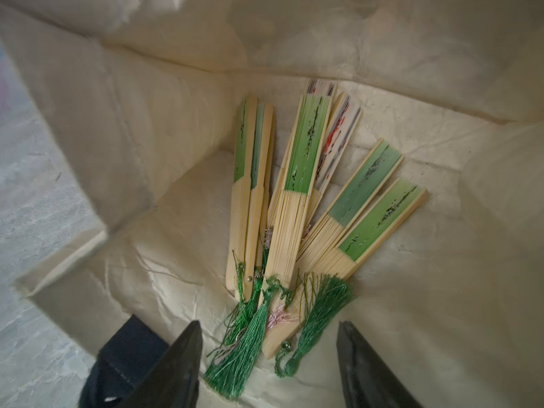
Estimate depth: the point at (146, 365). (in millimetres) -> The estimated depth of the point at (146, 365) from the camera is 143 millimetres.
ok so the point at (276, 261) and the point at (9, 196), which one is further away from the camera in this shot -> In terms of distance to the camera, between the point at (276, 261) and the point at (9, 196) the larger belongs to the point at (9, 196).
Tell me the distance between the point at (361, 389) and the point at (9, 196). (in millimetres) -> Going straight from the point at (361, 389) to the point at (9, 196) covers 465 millimetres.
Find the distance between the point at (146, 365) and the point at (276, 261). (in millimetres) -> The Euclidean distance from the point at (146, 365) to the point at (276, 261) measures 110 millimetres.
